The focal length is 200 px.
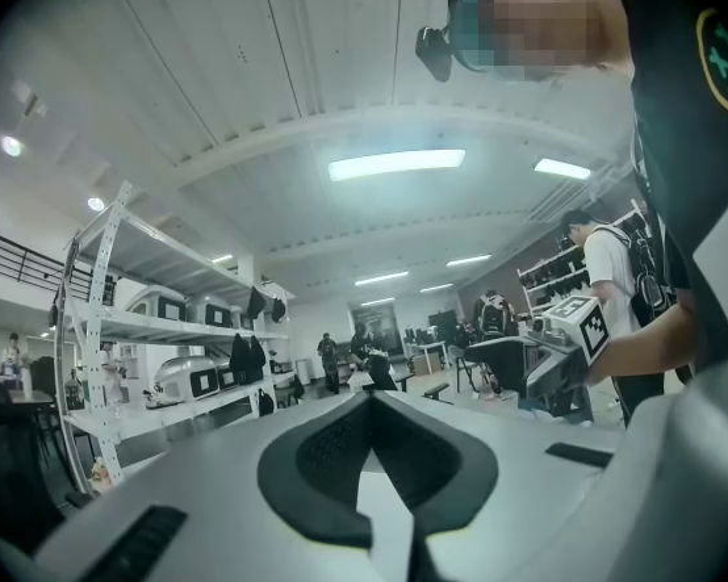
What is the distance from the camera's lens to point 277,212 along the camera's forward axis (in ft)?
7.966

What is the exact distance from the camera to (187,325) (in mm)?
822

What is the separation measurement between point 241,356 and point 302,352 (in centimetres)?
400.6

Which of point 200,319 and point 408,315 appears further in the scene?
point 408,315

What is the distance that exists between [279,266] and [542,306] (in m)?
6.236

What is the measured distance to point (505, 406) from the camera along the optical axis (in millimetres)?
2010

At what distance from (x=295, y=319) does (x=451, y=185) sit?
4642 millimetres

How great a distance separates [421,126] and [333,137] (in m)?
0.857

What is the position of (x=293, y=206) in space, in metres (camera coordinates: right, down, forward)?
(-0.920, -1.112, 2.423)

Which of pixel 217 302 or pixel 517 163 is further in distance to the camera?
pixel 517 163

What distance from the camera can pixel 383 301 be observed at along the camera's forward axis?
5169 mm

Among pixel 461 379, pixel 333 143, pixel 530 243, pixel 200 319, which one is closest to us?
pixel 200 319

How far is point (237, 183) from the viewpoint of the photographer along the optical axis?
177.2cm

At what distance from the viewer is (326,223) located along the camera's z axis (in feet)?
9.730

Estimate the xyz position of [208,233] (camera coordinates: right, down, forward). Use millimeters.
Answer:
(-1909, -726, 2026)

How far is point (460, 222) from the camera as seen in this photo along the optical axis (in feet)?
11.324

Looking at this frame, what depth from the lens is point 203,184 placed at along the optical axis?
1607 mm

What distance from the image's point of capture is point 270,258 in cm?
338.2

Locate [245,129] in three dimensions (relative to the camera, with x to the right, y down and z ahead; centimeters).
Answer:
(-97.4, -134.6, 123.1)

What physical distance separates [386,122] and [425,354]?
5.150 metres

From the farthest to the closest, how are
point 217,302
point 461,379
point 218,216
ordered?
point 461,379 > point 218,216 > point 217,302

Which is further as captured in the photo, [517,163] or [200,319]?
[517,163]

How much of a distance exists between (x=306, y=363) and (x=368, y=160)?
4.809 metres
